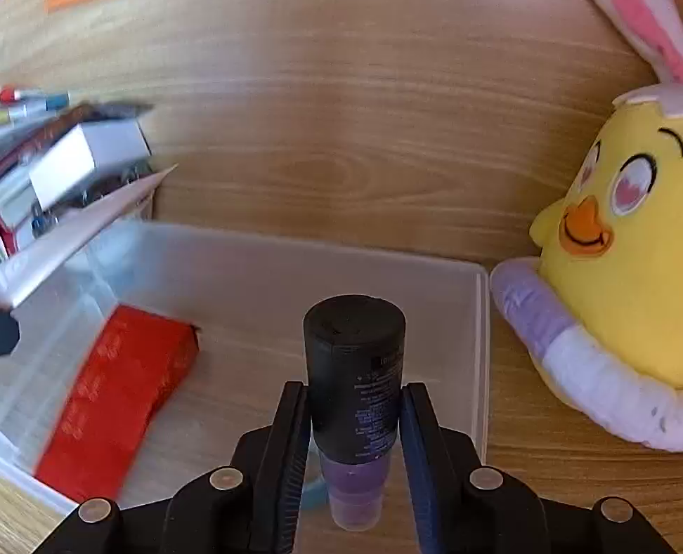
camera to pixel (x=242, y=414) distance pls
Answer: ~21.9 centimeters
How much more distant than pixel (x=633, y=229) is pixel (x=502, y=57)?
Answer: ~8.0 centimeters
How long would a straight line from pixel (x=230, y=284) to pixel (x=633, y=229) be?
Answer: ~20.8 centimeters
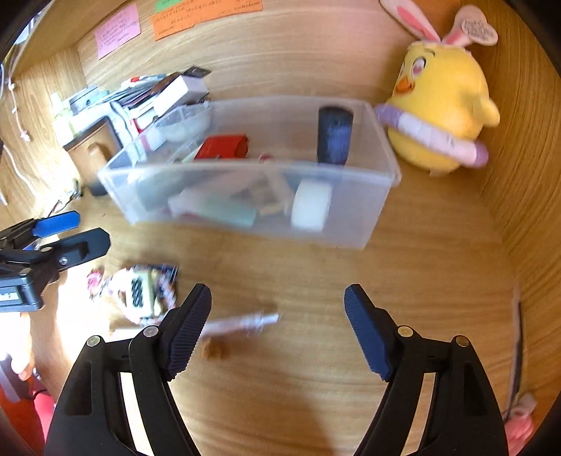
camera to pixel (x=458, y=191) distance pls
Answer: ~20.0 centimeters
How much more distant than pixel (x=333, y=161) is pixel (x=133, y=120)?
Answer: ~11.1 centimeters
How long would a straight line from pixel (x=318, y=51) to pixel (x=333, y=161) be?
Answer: ~23.6 centimeters
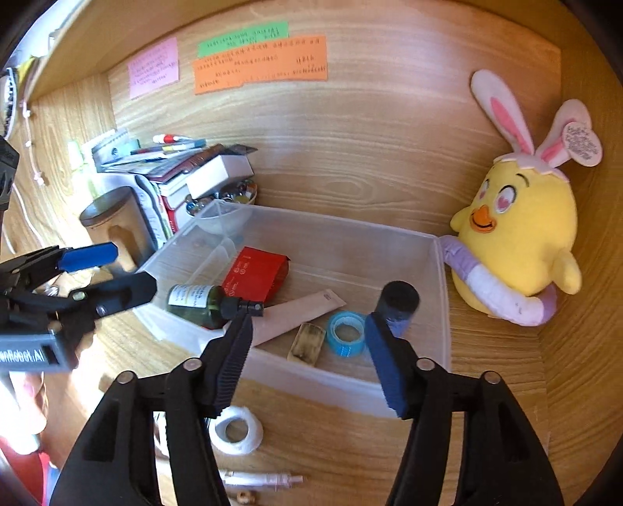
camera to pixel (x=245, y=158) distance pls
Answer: ~33.2 centimeters
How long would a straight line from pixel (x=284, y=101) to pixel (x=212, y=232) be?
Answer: ~19.7 centimeters
